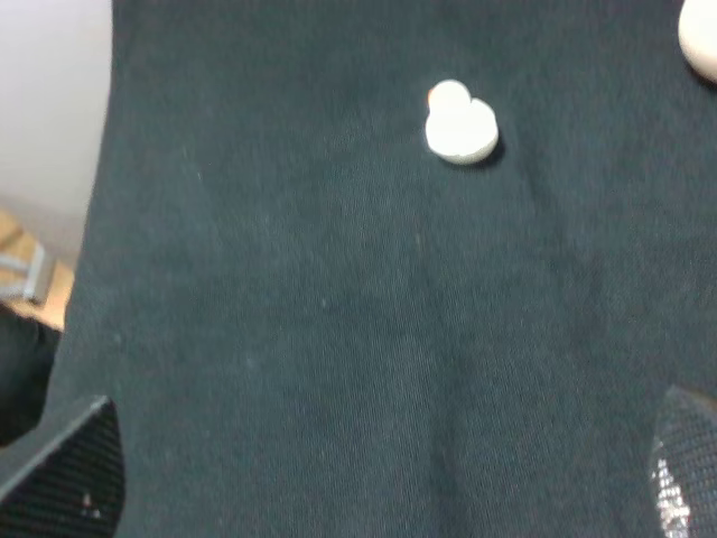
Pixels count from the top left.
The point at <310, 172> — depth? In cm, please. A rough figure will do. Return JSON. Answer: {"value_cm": 47}
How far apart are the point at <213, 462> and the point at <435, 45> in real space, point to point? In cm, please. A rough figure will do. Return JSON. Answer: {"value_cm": 34}
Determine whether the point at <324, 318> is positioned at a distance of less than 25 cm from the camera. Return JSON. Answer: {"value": false}
